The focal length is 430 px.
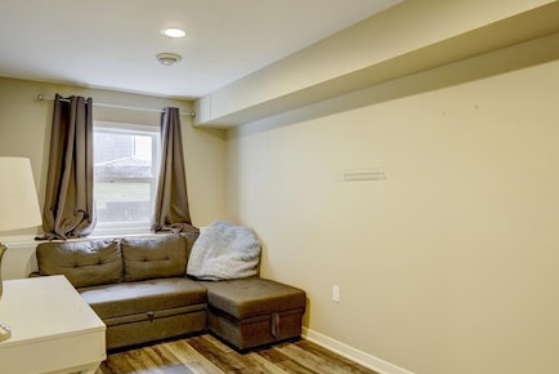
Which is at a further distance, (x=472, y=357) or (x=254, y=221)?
(x=254, y=221)

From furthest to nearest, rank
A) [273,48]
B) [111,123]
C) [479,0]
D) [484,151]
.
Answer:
[111,123], [273,48], [484,151], [479,0]

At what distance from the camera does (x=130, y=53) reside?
3.23 m

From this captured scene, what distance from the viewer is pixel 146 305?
3504 mm

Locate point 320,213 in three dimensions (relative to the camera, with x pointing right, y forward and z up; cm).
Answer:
(34, 362, -22)

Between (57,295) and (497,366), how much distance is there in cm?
235

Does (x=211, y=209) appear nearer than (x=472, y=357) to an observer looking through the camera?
No

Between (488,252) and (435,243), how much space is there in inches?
13.3

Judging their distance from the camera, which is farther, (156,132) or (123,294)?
(156,132)

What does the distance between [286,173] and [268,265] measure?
0.95m

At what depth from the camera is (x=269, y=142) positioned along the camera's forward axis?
427 centimetres

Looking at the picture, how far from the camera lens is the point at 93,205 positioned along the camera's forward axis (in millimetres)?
4152

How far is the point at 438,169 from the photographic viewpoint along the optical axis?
270 cm

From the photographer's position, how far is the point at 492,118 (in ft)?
7.99

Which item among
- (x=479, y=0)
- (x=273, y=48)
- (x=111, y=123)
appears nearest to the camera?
(x=479, y=0)

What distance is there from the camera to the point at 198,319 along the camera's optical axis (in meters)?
3.79

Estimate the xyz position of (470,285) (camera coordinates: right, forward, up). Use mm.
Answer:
(1110, 2522, -575)

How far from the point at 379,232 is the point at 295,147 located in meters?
1.21

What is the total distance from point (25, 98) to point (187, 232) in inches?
78.2

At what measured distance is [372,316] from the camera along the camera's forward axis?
3.13 m

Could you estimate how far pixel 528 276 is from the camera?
2.27m

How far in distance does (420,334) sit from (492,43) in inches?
70.2

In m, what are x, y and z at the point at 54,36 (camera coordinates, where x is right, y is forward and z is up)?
(-1.51, 2.89, 1.01)
